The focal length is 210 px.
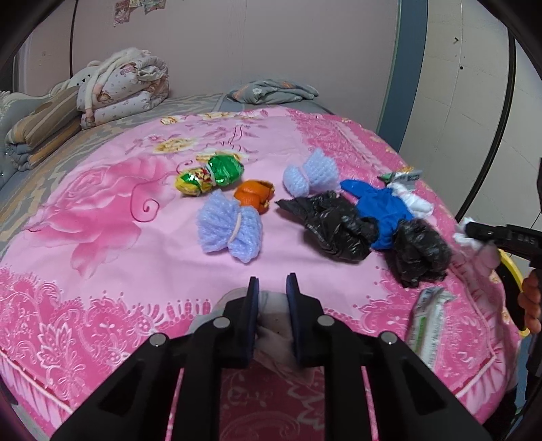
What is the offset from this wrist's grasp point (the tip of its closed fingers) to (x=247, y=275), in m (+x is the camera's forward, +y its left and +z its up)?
(0.054, 0.021, -0.006)

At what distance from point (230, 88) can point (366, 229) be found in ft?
5.43

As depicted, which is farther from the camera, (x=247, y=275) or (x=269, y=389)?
(x=247, y=275)

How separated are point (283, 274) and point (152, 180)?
10.17 inches

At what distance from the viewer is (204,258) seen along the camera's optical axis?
200 mm

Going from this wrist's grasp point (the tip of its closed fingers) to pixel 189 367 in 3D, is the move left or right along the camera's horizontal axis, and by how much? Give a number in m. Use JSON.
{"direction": "left", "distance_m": 0.025}

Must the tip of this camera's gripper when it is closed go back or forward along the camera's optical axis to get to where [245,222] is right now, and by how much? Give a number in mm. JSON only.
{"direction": "forward", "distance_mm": 65}

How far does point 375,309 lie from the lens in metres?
0.16

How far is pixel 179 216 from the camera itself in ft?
0.80

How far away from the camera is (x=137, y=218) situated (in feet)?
0.78

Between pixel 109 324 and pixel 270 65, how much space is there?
1719 mm

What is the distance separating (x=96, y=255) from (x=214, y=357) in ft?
0.74

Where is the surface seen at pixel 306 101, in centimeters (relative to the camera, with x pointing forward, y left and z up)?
(110.4, -22.1, 80.6)

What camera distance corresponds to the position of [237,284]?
0.567ft

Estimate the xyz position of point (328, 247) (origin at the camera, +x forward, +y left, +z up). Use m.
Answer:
(0.187, -0.053, -0.015)

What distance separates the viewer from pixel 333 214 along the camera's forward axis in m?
0.19

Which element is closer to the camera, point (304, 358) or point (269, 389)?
point (304, 358)

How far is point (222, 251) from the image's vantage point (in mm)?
206

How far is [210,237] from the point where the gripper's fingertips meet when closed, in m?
0.09

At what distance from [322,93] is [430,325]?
5.706 feet

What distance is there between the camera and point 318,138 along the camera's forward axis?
18.44 inches

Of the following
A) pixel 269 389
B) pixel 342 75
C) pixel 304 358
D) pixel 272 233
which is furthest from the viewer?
pixel 342 75

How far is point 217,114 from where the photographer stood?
64.3cm

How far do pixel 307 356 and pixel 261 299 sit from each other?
55 millimetres

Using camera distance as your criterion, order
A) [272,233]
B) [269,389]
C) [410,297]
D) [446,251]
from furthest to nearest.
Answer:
[272,233], [410,297], [446,251], [269,389]

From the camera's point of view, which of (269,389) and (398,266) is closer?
(269,389)

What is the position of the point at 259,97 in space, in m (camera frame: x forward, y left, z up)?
(0.932, 0.059, 0.702)
